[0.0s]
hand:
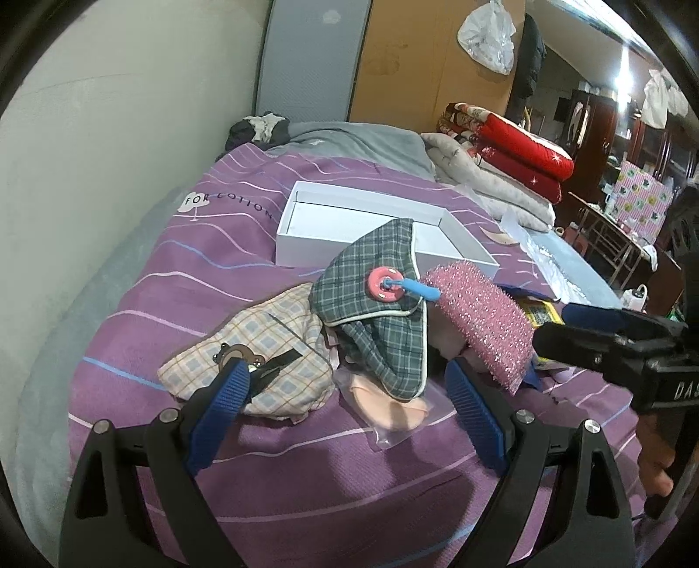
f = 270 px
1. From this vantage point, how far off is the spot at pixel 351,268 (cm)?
17.9 cm
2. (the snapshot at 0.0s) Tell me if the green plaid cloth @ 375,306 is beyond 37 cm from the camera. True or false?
false
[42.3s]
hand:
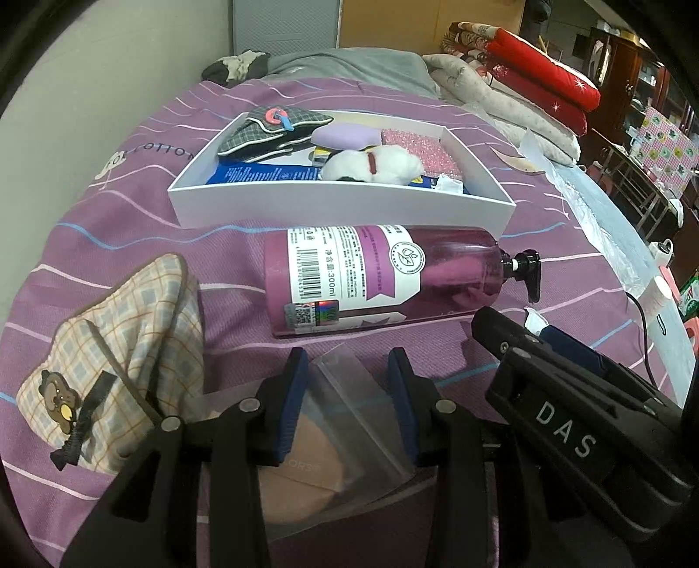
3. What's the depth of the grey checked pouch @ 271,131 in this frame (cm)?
23.4 cm
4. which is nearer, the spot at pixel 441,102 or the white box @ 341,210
the white box @ 341,210
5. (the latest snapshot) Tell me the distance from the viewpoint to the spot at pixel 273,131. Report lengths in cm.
23.4 cm
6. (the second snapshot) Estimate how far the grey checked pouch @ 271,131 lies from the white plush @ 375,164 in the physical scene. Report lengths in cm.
12.6 cm
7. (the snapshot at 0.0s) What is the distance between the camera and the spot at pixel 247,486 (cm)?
10.5 cm
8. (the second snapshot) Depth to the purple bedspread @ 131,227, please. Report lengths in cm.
14.7 cm
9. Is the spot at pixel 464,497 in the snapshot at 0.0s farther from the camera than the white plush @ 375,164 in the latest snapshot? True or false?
false
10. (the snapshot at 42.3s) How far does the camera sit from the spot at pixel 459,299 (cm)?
13.7 cm
